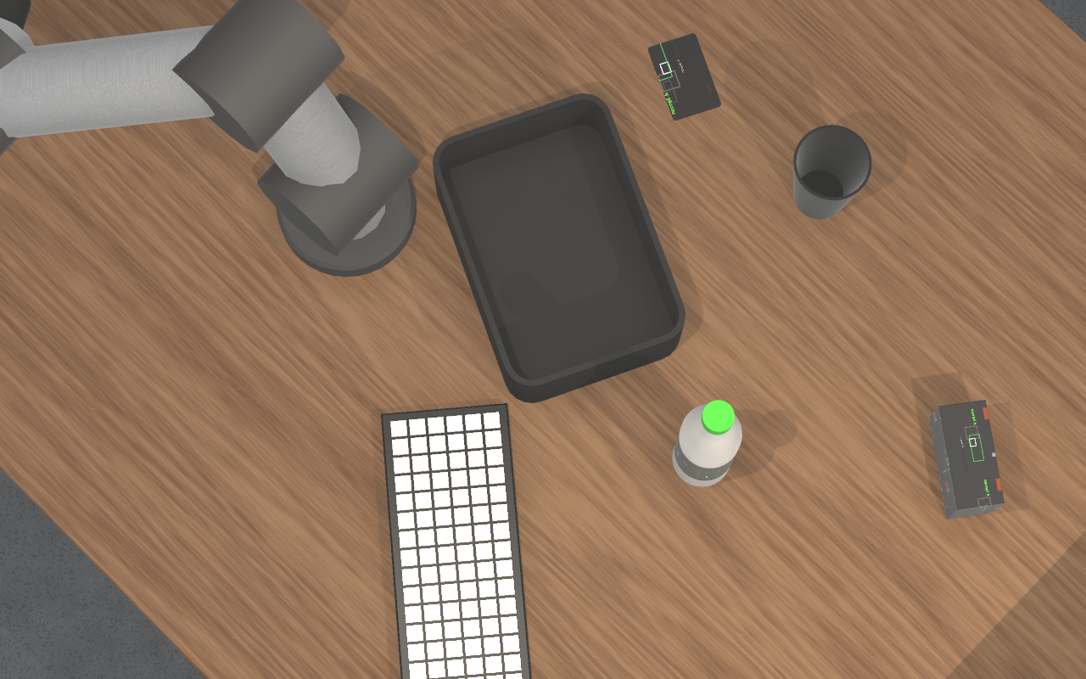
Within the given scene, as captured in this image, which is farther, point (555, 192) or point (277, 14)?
point (555, 192)

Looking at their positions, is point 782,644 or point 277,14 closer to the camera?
point 277,14

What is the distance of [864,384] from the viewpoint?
2533 mm

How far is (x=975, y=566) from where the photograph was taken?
2.493 m

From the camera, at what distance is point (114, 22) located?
2.614m

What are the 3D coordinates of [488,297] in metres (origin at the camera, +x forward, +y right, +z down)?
(2.548, -0.057, -0.044)

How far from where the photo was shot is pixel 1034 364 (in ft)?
8.330

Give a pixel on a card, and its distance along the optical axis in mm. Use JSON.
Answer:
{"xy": [684, 76], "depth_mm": 2604}

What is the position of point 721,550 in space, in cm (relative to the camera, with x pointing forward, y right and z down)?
(249.5, 18.1, 21.4)

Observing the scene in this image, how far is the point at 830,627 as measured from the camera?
97.59 inches

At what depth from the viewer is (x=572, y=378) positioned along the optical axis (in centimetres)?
247.0

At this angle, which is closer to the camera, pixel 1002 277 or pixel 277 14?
pixel 277 14

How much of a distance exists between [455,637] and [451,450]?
190 millimetres

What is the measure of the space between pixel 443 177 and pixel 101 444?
1.471ft

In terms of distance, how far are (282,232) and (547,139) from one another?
29.5 centimetres

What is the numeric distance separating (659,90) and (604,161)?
0.099 meters

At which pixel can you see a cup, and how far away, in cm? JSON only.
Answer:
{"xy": [829, 170], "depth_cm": 257.3}

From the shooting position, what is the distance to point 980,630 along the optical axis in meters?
2.479

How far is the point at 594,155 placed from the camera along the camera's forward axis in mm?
2582
